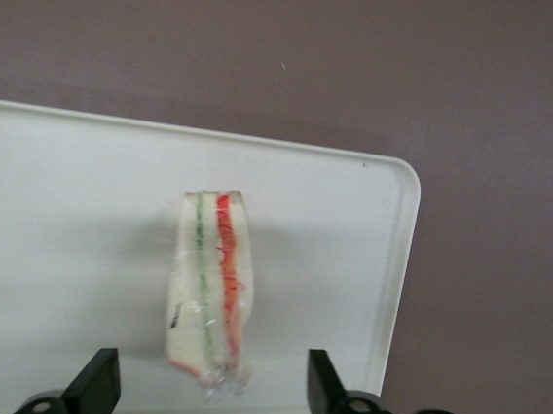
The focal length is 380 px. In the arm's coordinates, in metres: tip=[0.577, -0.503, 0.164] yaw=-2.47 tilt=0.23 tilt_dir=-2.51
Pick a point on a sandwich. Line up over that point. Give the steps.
Sandwich: pixel (207, 302)
Spot straight below the gripper: (193, 292)
Gap right in the image ≈ 0.009 m
Gap up in the image ≈ -0.007 m
Image right, in the arm's axes = (cos(yaw), sin(yaw)) = (cos(-2.47), sin(-2.47)) = (-0.783, -0.622)
Image up, in the arm's axes = (-sin(yaw), cos(yaw)) = (0.622, -0.783)
Move = gap right × image right + gap up × image up = 0.009 × (-0.783, -0.622) + (-0.007) × (0.622, -0.783) = (-0.011, 0.000) m
New position = tip + move = (0.577, -0.503) + (-0.011, 0.000) = (0.566, -0.503) m
Distance to move = √((-0.011)² + 0.000²) = 0.011 m
Lined up already (within 0.02 m)? 0.011 < 0.02, so yes
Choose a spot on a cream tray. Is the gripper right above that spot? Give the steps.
Cream tray: pixel (47, 244)
Spot straight below the gripper: (193, 292)
Gap right in the image ≈ -0.102 m
Gap up in the image ≈ 0.027 m
Image right, in the arm's axes = (cos(yaw), sin(yaw)) = (cos(-2.47), sin(-2.47)) = (-0.783, -0.622)
Image up, in the arm's axes = (-sin(yaw), cos(yaw)) = (0.622, -0.783)
Move = gap right × image right + gap up × image up = -0.102 × (-0.783, -0.622) + 0.027 × (0.622, -0.783) = (0.097, 0.042) m
New position = tip + move = (0.577, -0.503) + (0.097, 0.042) = (0.674, -0.461) m
Distance to move = √(0.097² + 0.042²) = 0.106 m
Lined up (within 0.02 m)? 0.106 ≥ 0.02, so no
